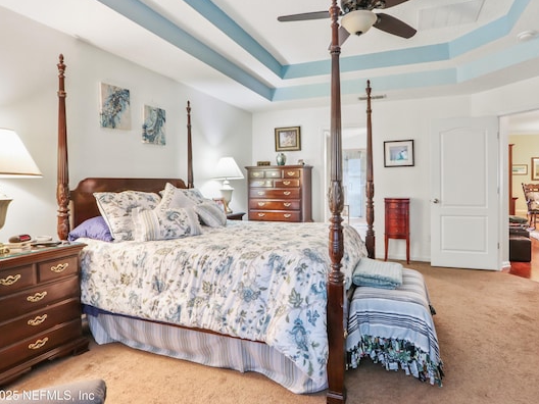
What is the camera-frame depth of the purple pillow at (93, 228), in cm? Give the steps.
Edge pixels: (68, 237), (112, 238)
Real size across the view ≈ 35.0 cm
Size in pixels = √((112 - 68)² + (238 - 237)²) = 44 px
Focal length ≈ 320 px
Distance = focal length × real size / size in pixels = 320 × 35.0 / 44 = 254.5 cm
